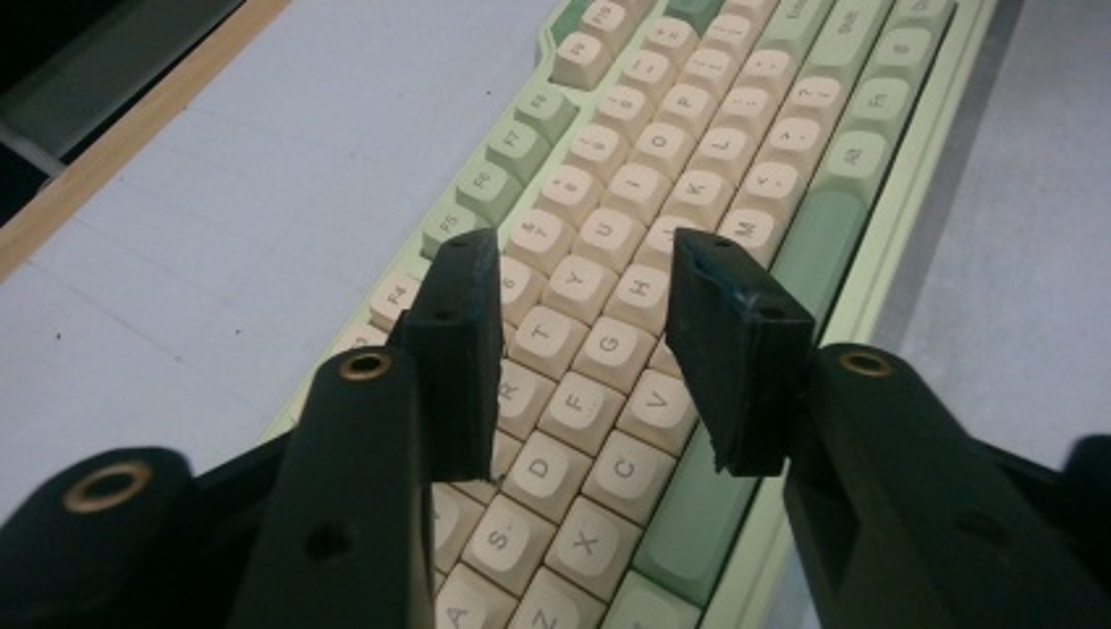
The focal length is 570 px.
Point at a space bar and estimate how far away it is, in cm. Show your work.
Pixel: (703, 504)
Opposite edges: (664, 499), (735, 533)
Size in the image = √((735 - 664)² + (533 - 499)²) = 79 px
Real size ≈ 1.7 cm
Distance = focal length × real size / size in the image = 570 × 1.7 / 79 = 12.3 cm
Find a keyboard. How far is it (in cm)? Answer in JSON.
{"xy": [742, 119], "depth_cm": 18.1}
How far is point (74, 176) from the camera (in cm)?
37.4
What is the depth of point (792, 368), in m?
0.081
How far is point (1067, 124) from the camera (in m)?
0.183
